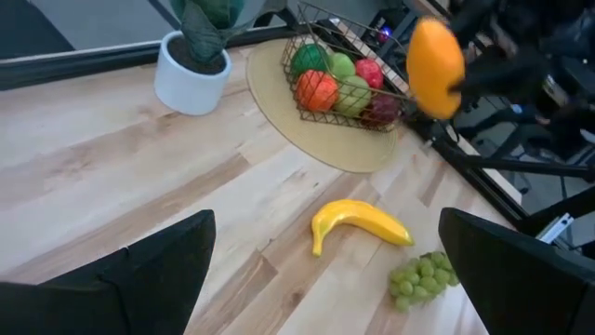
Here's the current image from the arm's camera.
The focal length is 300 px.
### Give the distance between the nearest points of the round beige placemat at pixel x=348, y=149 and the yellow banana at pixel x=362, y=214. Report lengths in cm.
About 9.5 centimeters.

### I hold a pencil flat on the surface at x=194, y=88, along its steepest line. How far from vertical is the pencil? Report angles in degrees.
About 2°.

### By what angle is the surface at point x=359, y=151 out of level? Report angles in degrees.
About 0°.

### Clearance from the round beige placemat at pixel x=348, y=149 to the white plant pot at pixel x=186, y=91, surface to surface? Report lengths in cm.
About 9.5 centimeters.

